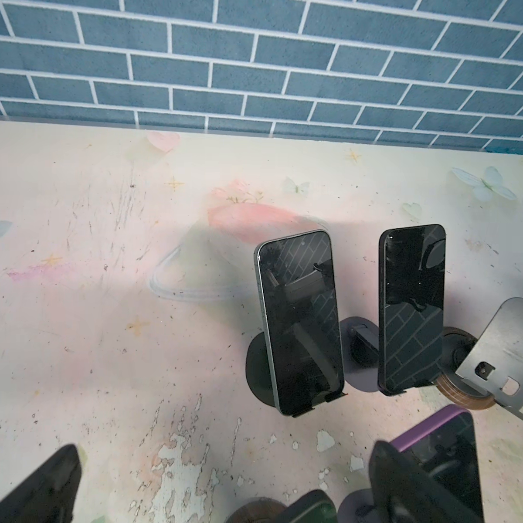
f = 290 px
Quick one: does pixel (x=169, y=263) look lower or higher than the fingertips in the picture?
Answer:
Higher
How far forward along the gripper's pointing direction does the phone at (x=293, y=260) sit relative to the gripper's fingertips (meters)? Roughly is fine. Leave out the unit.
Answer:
0.16
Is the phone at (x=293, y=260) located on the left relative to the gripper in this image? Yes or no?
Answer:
No
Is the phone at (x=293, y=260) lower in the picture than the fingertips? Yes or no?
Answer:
No
